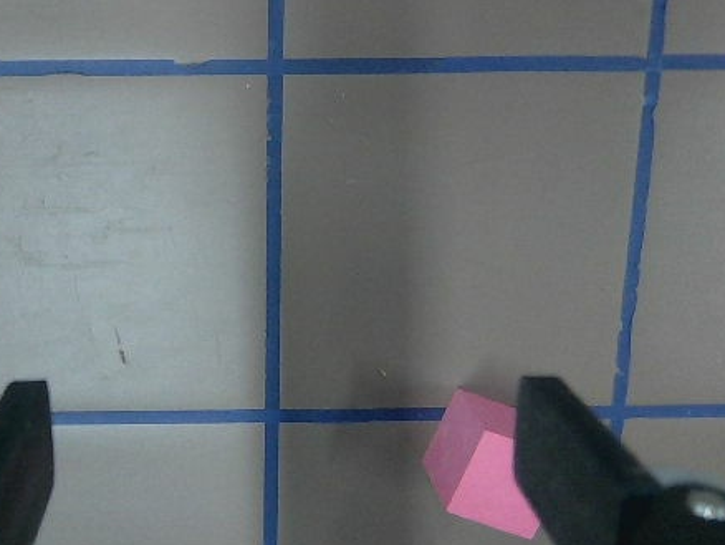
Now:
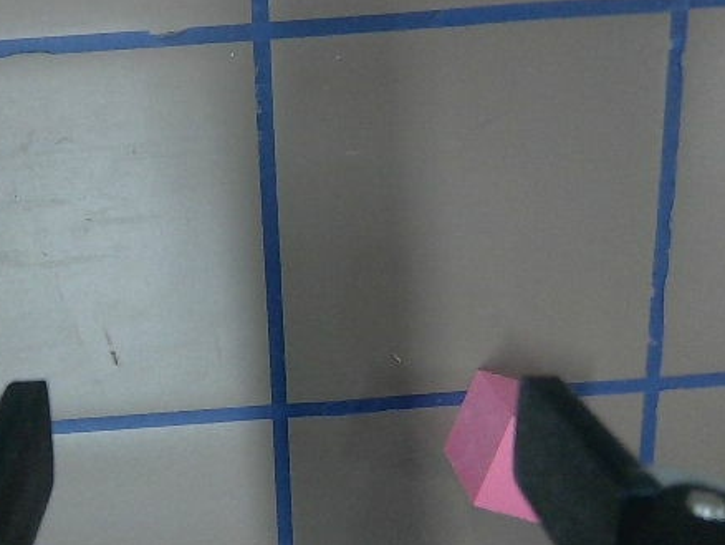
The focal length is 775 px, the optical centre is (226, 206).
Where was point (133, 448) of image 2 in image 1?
[134, 442]
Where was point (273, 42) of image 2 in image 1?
[286, 77]
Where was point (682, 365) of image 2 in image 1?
[646, 396]
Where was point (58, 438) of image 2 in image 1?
[63, 432]
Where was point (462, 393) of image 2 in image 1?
[442, 409]
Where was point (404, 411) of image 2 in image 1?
[387, 423]
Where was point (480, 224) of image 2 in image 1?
[465, 253]
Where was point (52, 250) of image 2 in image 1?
[72, 254]
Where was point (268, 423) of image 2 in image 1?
[260, 426]
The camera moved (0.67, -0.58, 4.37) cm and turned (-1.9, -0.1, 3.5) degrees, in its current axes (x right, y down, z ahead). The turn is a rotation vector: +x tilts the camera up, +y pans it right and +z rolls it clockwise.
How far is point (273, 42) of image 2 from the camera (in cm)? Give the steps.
In image 1: (286, 77)
Lens distortion: small
With the camera's turn undone = (286, 77) rotated by (1.9, 0.1, -3.5) degrees = (279, 47)
Disparity in x = 279 - 273 = 6 px, too small to triangulate
Depth by eye ≈ 44.0 cm
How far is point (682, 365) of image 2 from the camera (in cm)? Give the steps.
In image 1: (646, 396)
Lens distortion: small
With the camera's turn undone = (646, 396) rotated by (1.9, 0.1, -3.5) degrees = (655, 343)
Disparity in x = 655 - 682 = -27 px
Pixels from centre = 655 - 226 = 429 px
Depth = (focal length * move right - pixels from centre * move ahead) / disparity = (775 * 0.67 - 429 * 4.37) / (-27) = (519.25 - 1874.73) / (-27) = -1355.48 / (-27) = 50.2 cm
